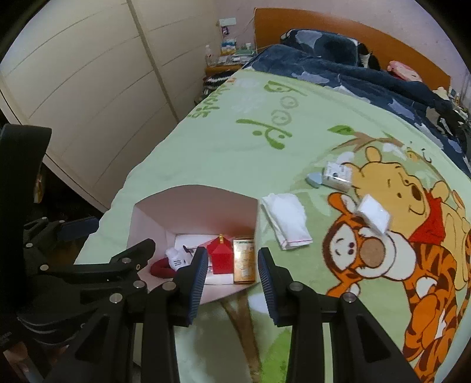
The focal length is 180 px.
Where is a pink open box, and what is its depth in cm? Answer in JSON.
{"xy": [152, 218], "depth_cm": 30.5}
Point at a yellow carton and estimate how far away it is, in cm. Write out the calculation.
Location: (244, 259)
Opposite edges: (244, 237), (244, 284)
Size in pixels = 284 − 237 = 47 px
Real size ≈ 8.6 cm
Distance from the camera = focal length × real size ÷ size in pixels = 180 × 8.6 ÷ 47 = 32.9 cm
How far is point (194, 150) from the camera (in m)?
0.527
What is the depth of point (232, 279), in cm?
31.3
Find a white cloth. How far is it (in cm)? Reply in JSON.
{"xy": [285, 224], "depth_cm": 34.5}
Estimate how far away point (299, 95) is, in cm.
62.3
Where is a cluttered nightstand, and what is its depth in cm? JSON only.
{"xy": [226, 59], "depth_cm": 125.7}
